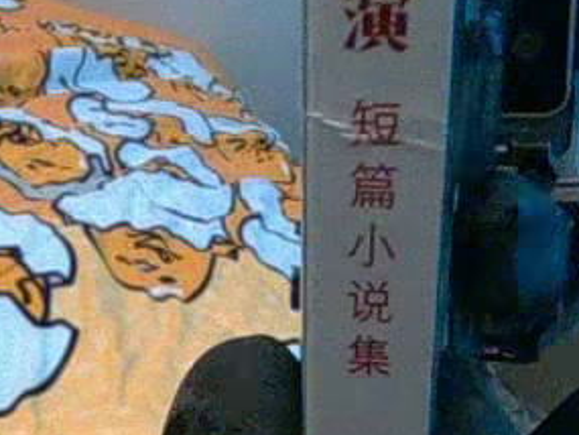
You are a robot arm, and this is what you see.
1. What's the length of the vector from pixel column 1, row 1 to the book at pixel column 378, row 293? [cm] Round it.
127 cm
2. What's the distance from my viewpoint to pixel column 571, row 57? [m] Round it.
0.22 m
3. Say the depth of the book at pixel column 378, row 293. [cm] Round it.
6 cm
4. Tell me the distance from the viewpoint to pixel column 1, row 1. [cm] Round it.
122 cm
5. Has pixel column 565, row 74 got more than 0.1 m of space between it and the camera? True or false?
true
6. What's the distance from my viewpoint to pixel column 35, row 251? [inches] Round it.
25 in
